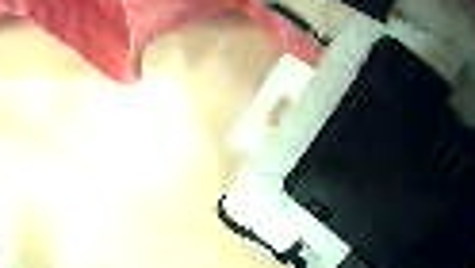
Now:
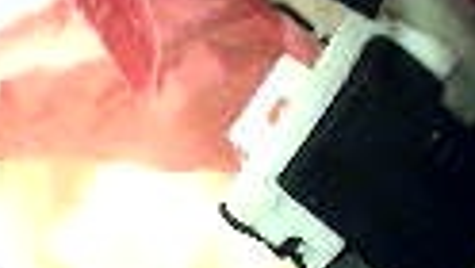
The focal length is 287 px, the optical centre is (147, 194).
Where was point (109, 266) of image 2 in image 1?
[5, 84]
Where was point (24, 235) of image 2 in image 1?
out of view
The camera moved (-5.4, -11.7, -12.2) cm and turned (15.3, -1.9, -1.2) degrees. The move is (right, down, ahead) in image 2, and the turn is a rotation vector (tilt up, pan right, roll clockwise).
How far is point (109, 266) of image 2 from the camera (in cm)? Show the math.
In image 1: (5, 84)
Lens distortion: too large to triangulate
Depth by eye ≈ 34.1 cm
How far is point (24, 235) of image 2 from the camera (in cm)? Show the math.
In image 1: out of view, so can't triangulate
Depth by eye ≈ 41.3 cm
